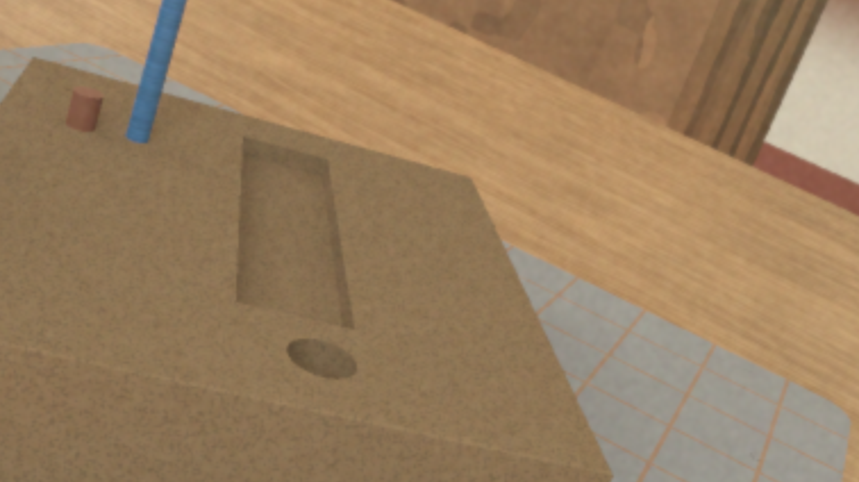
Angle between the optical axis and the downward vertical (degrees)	69
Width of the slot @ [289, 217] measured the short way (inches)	1.1
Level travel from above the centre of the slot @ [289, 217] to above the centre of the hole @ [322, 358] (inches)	2.7
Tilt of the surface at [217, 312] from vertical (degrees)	90
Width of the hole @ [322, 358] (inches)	0.6
